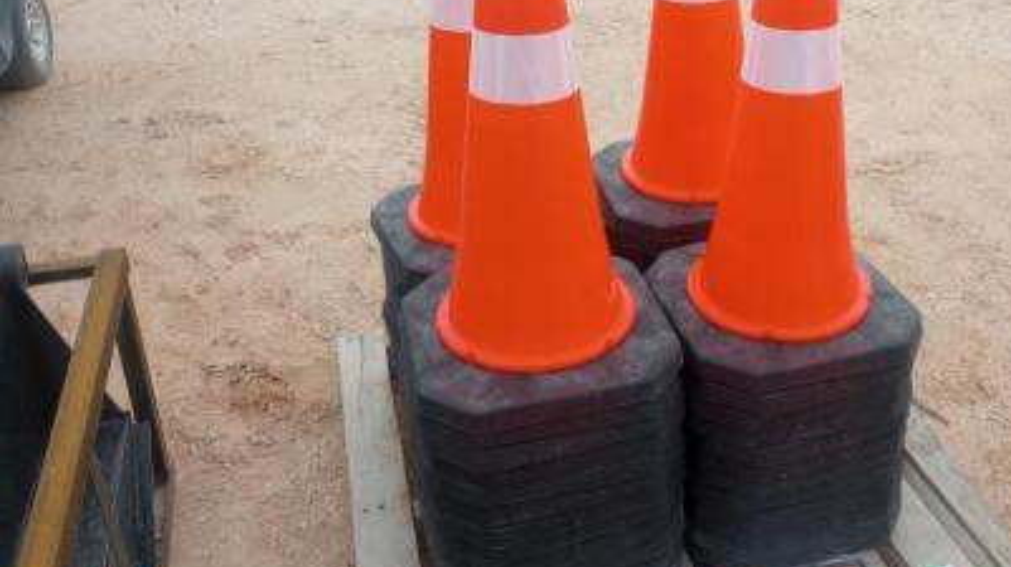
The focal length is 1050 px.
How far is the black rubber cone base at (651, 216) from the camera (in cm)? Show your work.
Opposite edges: (593, 156), (704, 239)
True size ~ 31.8 cm
Size in pixels = sqrt((704 - 593)**2 + (239 - 156)**2) = 139 px
Depth = focal length * true size / size in pixels = 1050 * 31.8 / 139 = 240.2 cm
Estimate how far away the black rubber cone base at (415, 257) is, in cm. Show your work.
Opposite edges: (372, 207), (392, 349)
True size ~ 32.6 cm
Size in pixels = sqrt((392 - 372)**2 + (349 - 207)**2) = 143 px
Depth = focal length * true size / size in pixels = 1050 * 32.6 / 143 = 239.4 cm
